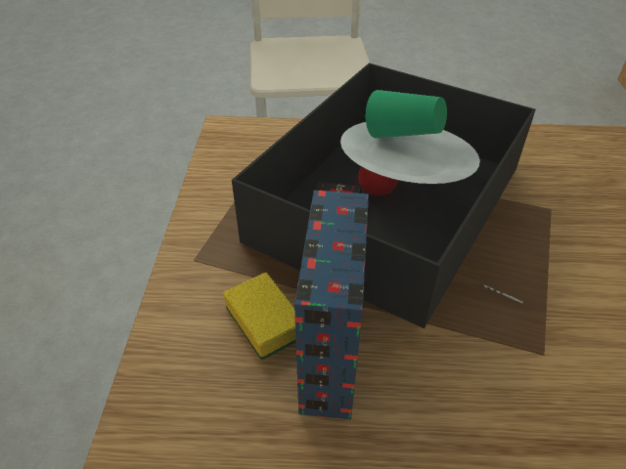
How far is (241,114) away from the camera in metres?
2.576

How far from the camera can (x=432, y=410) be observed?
0.617 metres

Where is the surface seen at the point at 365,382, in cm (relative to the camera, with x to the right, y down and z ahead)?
(6.3, 17.7, 64.3)

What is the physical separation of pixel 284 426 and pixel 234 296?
0.583 ft

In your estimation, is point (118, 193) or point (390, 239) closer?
point (390, 239)

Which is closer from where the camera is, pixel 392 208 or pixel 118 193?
pixel 392 208

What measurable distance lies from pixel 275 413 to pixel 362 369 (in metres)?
0.118

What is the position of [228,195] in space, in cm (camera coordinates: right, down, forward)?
(-14.0, -6.4, 89.2)

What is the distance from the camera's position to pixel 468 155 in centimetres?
83.4

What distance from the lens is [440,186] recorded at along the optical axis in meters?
0.903

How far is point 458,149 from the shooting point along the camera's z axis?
2.799 feet

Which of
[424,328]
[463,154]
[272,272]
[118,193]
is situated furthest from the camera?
[118,193]

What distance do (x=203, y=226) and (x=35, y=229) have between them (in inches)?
57.14

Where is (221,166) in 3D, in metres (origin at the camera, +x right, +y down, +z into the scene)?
(-0.162, -0.120, 0.949)

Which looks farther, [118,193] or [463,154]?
[118,193]

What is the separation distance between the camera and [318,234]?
1.761ft

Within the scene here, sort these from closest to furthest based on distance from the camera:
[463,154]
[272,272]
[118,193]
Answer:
[272,272], [463,154], [118,193]

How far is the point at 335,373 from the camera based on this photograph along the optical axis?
0.545 metres

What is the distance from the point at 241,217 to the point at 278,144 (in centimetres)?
12.3

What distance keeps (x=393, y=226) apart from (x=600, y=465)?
0.409 metres

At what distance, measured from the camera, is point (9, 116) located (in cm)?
256.4

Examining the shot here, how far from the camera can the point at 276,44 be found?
6.836ft

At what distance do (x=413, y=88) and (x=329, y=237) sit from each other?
51.6 cm
